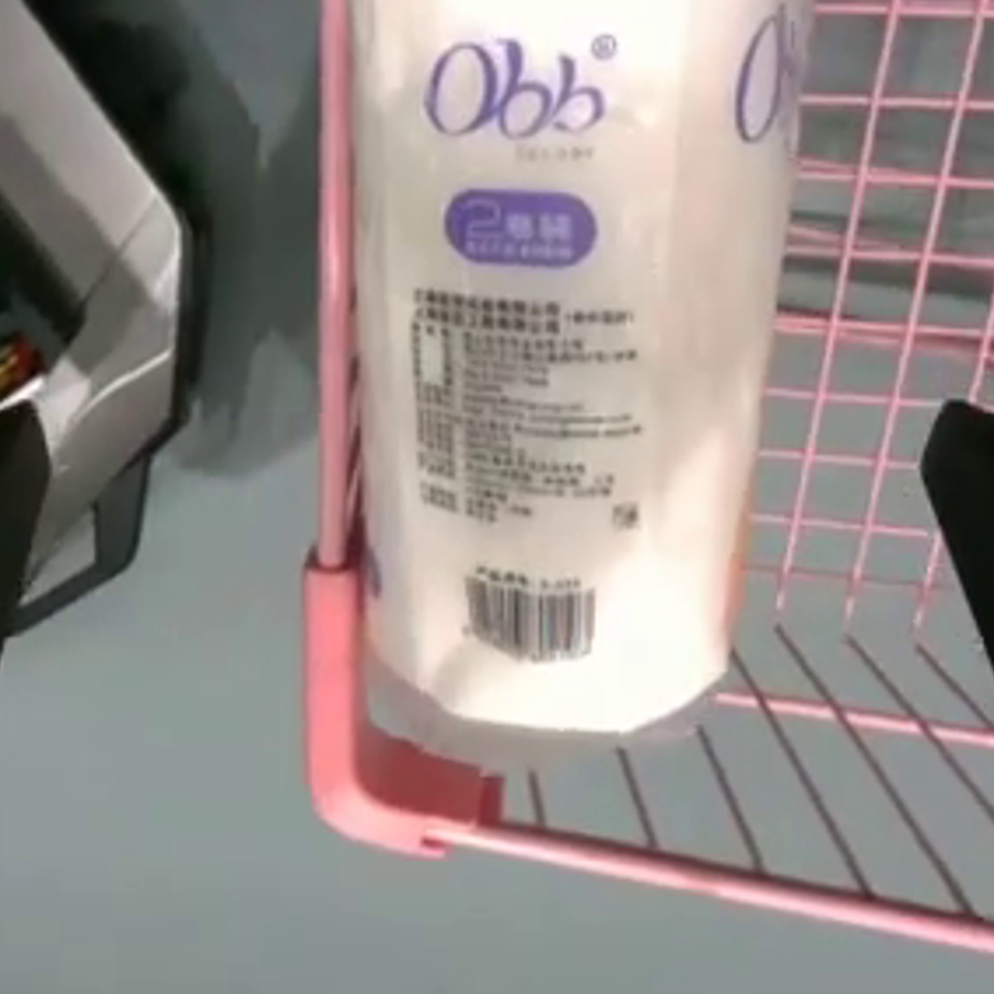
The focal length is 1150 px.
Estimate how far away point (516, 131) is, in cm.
17.7
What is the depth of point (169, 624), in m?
1.015
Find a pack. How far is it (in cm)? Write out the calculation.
Position in the image: (572, 278)
Endpoints: (355, 304), (771, 304)
Size in pixels = 771 - 355 = 416 px
Real size ≈ 7.2 cm
Distance = focal length × real size / size in pixels = 1150 × 7.2 / 416 = 19.9 cm
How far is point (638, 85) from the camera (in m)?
0.173
